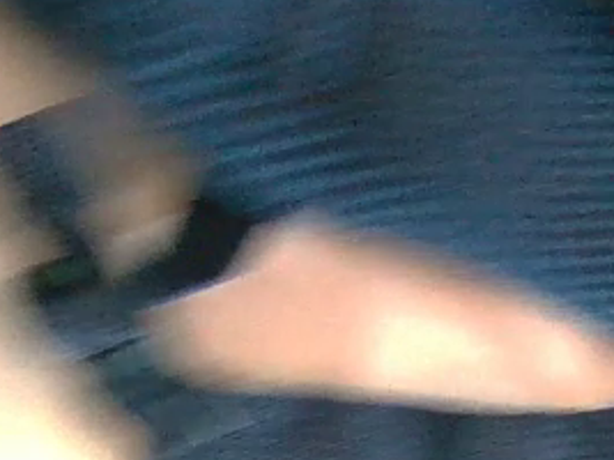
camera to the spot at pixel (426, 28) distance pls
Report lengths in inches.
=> About 5.7 in.
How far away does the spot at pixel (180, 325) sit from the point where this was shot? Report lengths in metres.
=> About 0.155 m from the camera.
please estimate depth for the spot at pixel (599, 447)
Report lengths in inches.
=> It's about 7.2 in away.
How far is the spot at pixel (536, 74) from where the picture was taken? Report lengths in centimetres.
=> I'd say 15.2 cm.
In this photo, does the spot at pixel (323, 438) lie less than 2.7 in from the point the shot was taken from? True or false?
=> false
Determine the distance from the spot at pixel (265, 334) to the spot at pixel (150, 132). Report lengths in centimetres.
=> That's roughly 4.6 cm.
